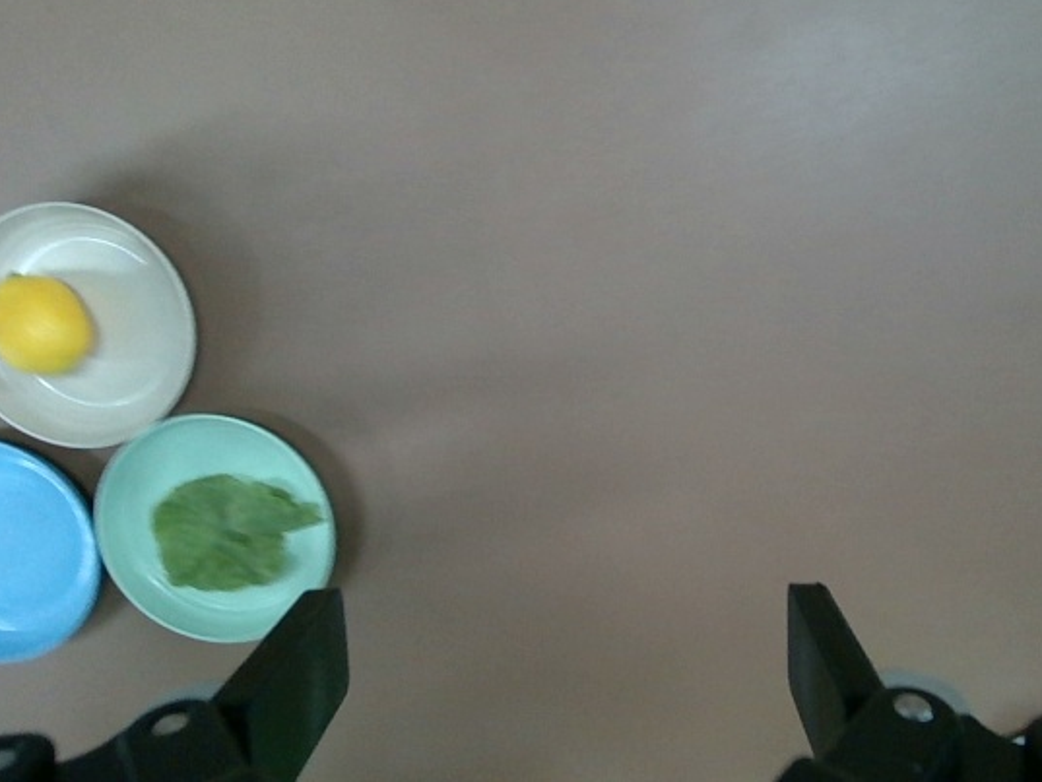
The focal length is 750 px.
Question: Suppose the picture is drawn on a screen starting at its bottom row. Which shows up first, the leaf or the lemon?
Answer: the leaf

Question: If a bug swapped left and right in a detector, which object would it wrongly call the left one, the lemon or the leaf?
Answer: the leaf

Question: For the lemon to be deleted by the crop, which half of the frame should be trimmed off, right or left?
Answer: left

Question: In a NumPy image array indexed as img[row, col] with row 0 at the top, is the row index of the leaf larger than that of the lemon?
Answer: yes

